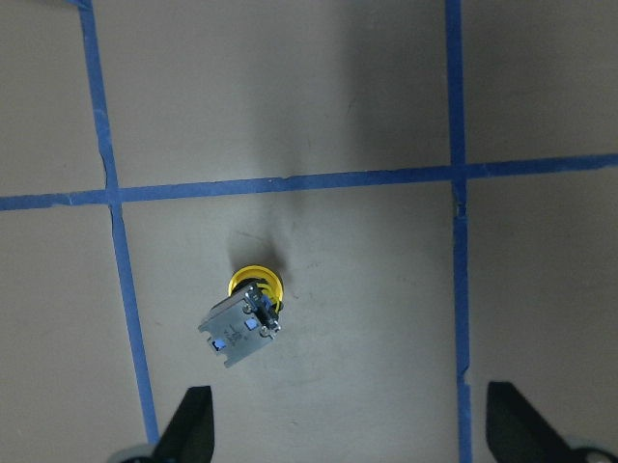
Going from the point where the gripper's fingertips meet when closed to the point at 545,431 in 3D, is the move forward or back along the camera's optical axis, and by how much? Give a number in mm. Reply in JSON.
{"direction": "back", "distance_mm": 47}

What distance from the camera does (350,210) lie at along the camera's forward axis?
0.314 m

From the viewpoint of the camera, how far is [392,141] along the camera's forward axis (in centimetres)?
30.4

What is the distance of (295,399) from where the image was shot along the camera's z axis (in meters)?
0.343

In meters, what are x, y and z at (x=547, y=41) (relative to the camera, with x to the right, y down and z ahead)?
(0.153, -0.124, 0.290)

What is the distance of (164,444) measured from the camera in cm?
11.2

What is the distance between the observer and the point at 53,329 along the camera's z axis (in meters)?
0.337

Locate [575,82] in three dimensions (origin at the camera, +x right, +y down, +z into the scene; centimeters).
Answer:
(17.3, -10.0, 29.4)

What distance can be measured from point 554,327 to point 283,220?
0.698 ft

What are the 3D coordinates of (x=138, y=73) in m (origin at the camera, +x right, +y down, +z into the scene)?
(-0.116, -0.107, 0.300)

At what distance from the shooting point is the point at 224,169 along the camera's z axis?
31.1cm

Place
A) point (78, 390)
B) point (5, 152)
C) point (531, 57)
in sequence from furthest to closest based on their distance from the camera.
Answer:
point (78, 390), point (5, 152), point (531, 57)

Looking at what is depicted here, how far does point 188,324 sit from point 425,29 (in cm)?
26.3

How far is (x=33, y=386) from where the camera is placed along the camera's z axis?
347 mm

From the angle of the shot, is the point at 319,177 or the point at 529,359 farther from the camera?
the point at 529,359

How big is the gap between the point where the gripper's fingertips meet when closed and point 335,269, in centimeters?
16.5

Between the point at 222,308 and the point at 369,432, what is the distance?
0.173 m

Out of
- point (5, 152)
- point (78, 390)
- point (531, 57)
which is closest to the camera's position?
point (531, 57)

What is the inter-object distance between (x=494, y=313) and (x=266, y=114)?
0.216 metres

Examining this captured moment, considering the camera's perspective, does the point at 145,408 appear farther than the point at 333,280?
Yes

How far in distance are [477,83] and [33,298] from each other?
1.153ft

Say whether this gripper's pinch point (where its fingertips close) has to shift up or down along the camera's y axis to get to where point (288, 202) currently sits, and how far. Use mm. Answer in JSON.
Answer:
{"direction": "up", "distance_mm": 79}

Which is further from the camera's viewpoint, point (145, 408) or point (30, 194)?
point (145, 408)

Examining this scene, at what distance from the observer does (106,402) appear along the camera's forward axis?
0.348m

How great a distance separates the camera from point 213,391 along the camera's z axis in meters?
0.344

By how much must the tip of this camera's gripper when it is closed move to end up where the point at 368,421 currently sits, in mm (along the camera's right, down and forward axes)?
(31, 88, 185)

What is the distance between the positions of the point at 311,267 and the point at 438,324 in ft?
0.337
